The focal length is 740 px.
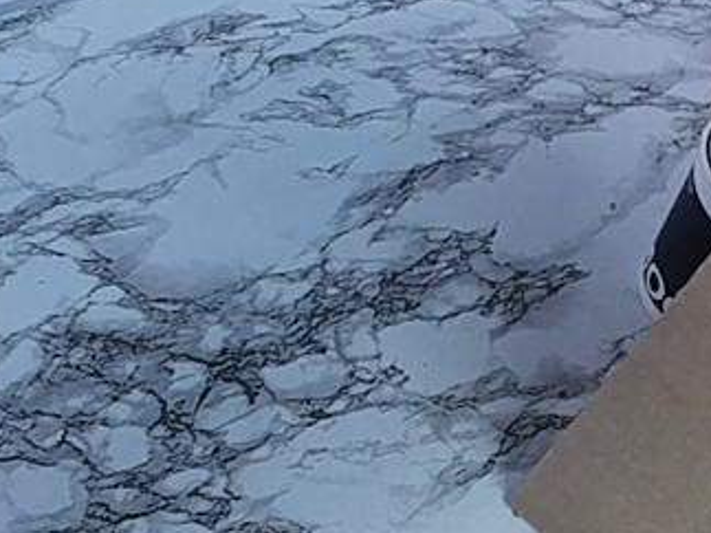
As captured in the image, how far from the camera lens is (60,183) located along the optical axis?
0.399 m

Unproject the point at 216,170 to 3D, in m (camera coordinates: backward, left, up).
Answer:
(-0.413, 0.079, 0.054)

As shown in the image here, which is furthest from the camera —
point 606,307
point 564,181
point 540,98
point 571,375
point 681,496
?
point 540,98

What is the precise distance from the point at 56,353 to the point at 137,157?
12.7 cm

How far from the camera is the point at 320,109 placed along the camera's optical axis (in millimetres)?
446

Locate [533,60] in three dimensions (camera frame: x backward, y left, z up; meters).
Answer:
(-0.495, -0.121, 0.145)

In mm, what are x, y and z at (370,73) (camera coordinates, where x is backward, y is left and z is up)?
(-469, -8, 124)

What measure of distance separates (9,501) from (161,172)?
0.637 ft

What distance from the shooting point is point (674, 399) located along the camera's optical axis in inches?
7.64

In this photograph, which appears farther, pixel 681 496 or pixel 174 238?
pixel 174 238

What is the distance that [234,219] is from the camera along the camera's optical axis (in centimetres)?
39.5

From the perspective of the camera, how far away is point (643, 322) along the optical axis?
0.379m

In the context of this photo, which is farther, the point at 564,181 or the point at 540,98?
the point at 540,98

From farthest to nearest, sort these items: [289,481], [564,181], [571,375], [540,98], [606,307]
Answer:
[540,98] → [564,181] → [606,307] → [571,375] → [289,481]

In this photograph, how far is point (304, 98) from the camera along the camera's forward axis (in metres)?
0.451

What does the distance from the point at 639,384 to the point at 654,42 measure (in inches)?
16.27

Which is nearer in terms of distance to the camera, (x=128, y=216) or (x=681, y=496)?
(x=681, y=496)

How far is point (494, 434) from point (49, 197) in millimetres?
270

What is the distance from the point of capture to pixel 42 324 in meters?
0.351

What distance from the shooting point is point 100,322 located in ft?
1.162

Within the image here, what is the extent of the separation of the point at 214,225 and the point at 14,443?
0.152m

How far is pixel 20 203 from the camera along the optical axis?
390 millimetres

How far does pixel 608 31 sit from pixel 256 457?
409mm
